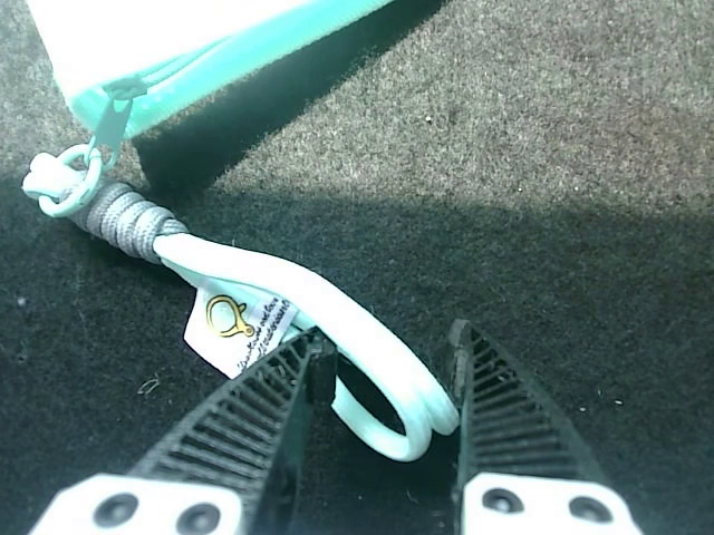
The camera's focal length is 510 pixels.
(1) From the camera's point of view, is the spot at pixel x=656, y=22 more than 200mm away? (yes/no)
Solution: No
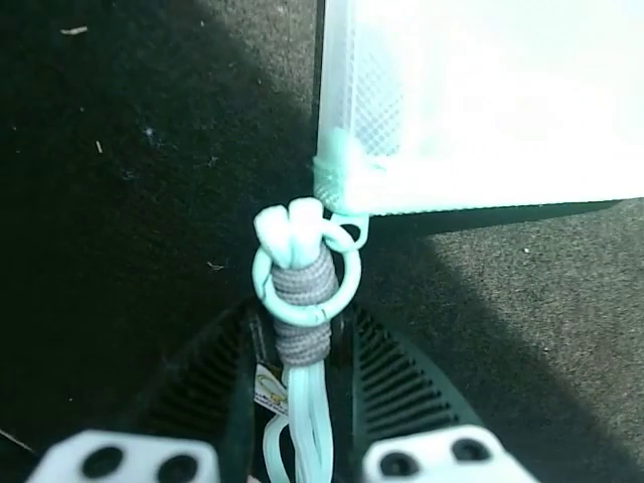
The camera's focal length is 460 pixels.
(2) From the camera's point of view, is the spot at pixel x=614, y=121 more than 200mm away? (yes/no)
Solution: No
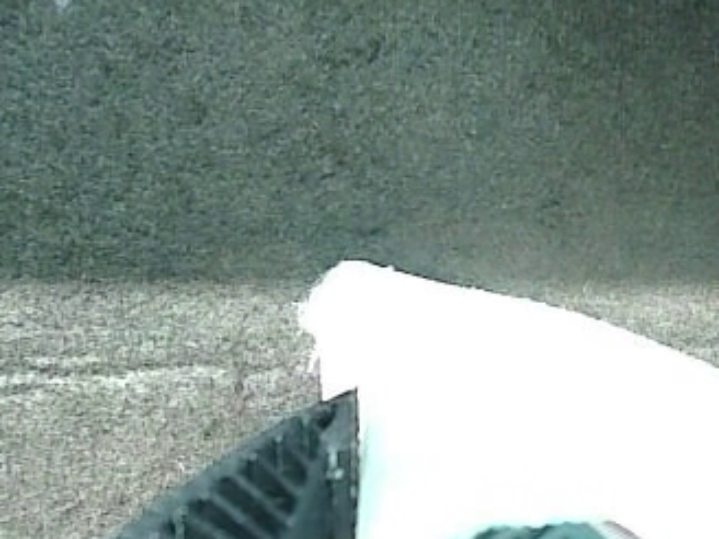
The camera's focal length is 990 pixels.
(3) From the camera's point of view, is the spot at pixel x=58, y=426 more than 380mm away? (yes/no)
Solution: No
